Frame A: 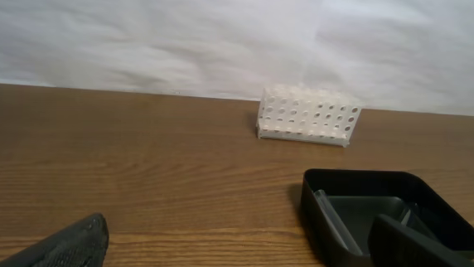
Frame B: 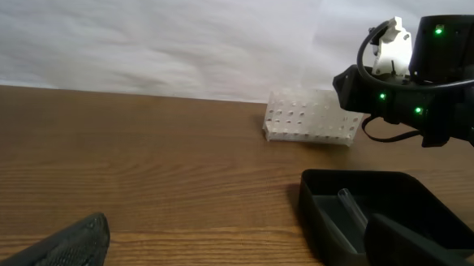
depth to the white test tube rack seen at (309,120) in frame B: 49 centimetres
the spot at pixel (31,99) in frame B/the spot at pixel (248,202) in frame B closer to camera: the spot at pixel (248,202) in frame B
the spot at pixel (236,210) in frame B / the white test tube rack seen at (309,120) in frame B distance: 24 centimetres
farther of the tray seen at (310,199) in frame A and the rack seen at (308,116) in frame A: the rack
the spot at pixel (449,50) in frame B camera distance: 26 centimetres
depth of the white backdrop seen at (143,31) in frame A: 55 centimetres
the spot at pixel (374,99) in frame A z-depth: 71 centimetres
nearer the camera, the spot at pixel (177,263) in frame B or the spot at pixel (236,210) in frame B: the spot at pixel (177,263) in frame B
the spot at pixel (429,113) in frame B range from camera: 29 centimetres
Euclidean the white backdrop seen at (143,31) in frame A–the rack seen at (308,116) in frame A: 37 centimetres
